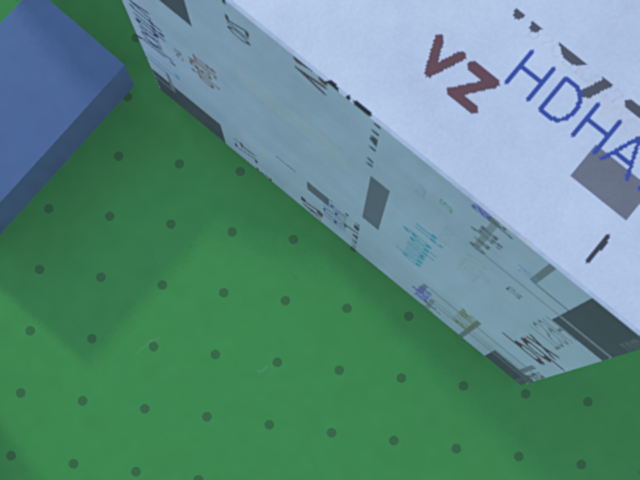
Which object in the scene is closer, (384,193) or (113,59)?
(384,193)

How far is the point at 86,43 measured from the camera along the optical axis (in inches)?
20.47

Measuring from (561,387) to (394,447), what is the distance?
6.2cm

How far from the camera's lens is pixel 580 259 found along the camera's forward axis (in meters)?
0.328

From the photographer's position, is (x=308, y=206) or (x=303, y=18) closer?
(x=303, y=18)

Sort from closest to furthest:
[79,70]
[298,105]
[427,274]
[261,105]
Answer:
1. [298,105]
2. [261,105]
3. [427,274]
4. [79,70]

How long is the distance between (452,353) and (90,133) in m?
0.151

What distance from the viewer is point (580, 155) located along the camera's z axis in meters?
0.331

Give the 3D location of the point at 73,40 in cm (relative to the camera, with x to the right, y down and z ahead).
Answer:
(-8.4, -6.8, 52.0)

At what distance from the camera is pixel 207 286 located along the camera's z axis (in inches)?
21.21

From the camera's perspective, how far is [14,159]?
0.515 m

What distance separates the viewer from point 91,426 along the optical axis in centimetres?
53.2

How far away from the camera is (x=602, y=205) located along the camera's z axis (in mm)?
329

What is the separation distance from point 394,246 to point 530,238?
5.56 inches

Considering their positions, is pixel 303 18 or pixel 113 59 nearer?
pixel 303 18

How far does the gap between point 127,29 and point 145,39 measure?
0.084 m

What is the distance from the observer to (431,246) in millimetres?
419

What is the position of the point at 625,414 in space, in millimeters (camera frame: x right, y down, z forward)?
(107, 61, 533)

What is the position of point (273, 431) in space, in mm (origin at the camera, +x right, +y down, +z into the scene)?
(-16, 67, 532)

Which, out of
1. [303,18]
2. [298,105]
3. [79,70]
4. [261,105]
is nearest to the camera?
[303,18]

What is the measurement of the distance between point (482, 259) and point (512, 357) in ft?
0.380

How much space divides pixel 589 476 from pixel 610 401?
0.089 ft

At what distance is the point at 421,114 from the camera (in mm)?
332
